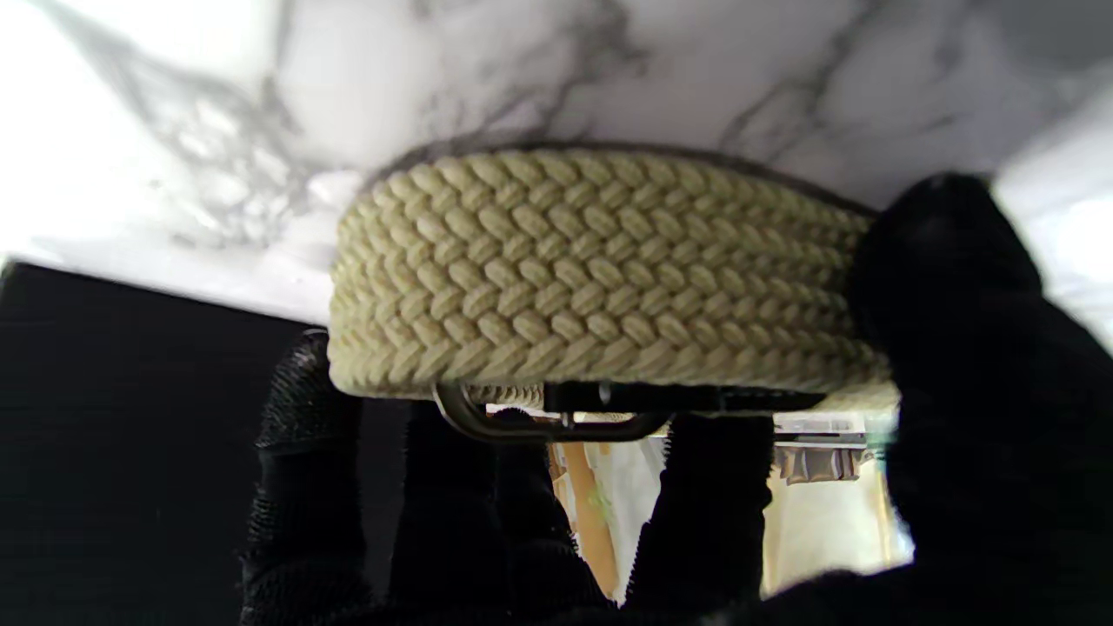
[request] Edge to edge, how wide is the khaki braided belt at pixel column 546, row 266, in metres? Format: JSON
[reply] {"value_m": 0.031}
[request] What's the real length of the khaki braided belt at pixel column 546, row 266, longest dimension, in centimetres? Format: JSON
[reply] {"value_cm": 8.2}
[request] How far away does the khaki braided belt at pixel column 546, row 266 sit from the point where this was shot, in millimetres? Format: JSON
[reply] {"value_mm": 63}
